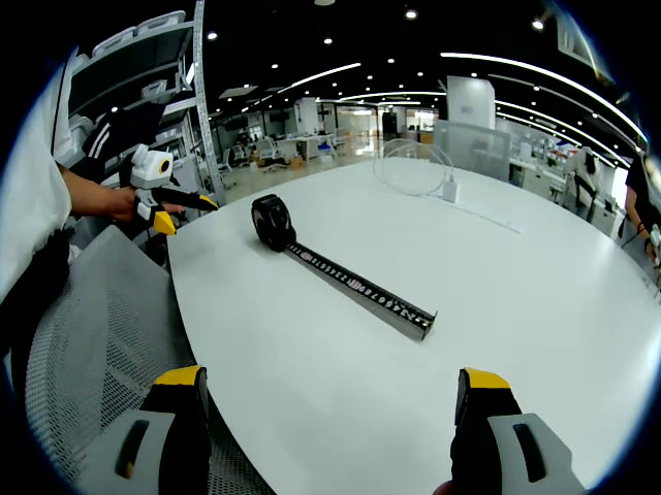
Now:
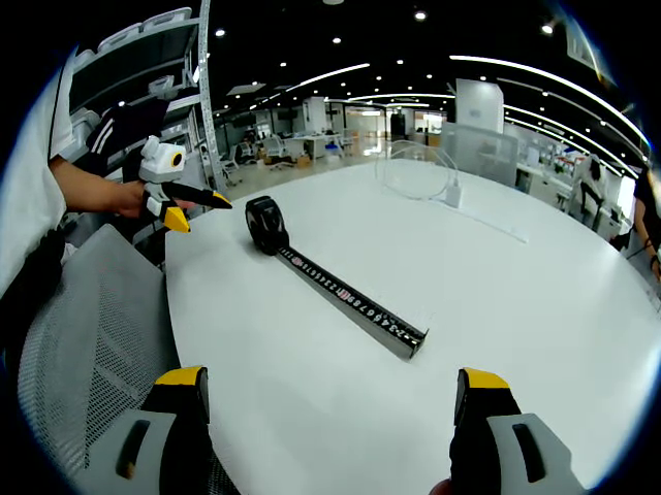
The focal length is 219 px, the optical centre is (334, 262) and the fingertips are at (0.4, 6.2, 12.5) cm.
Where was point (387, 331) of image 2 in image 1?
[399, 315]
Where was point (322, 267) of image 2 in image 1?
[332, 260]
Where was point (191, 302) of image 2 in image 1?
[198, 301]
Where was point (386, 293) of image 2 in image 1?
[396, 283]
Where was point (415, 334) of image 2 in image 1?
[425, 317]
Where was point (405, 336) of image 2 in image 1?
[416, 319]
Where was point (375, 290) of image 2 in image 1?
[383, 279]
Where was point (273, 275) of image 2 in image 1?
[280, 271]
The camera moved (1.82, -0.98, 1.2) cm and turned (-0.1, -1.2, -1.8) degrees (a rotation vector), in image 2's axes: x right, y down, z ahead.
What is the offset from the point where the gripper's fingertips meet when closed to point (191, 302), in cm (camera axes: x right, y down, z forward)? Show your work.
Match in image 1: (198, 301)
Lens distortion: too large to triangulate
Depth by eye ~ 26.6 cm
Right of the camera ~ -20.7 cm
Down from the camera ~ 5.8 cm
Offset = (right, down, depth) - fingertips = (-20.7, 5.8, 26.6) - (0.4, 6.2, 12.5) = (-21.1, -0.4, 14.1) cm
Between the fingers? no
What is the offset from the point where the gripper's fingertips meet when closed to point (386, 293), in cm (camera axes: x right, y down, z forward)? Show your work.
Match in image 1: (396, 283)
Lens distortion: too large to triangulate
Depth by eye ~ 24.6 cm
Right of the camera ~ 6.1 cm
Down from the camera ~ 3.6 cm
Offset = (right, down, depth) - fingertips = (6.1, 3.6, 24.6) - (0.4, 6.2, 12.5) = (5.7, -2.6, 12.1) cm
Between the fingers? no
